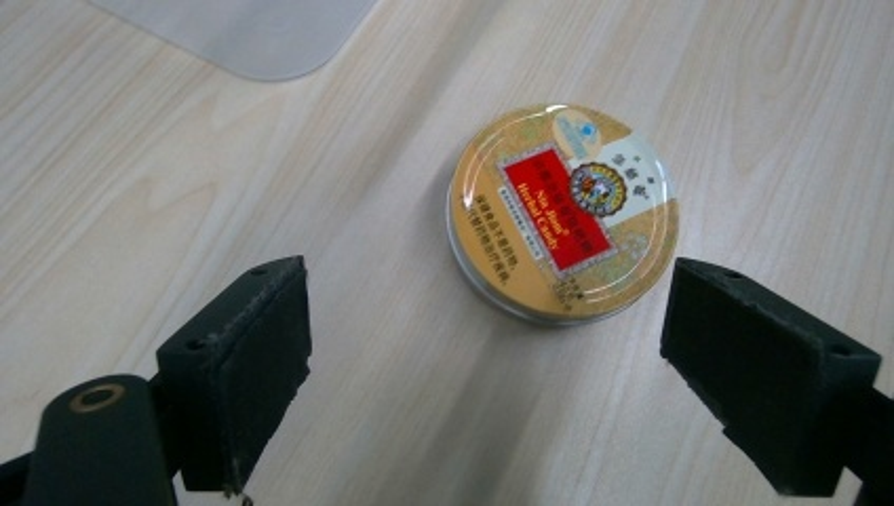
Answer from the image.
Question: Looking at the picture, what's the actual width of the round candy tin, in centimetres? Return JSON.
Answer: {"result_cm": 7.1}

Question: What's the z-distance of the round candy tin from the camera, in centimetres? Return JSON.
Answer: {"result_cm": 14.0}

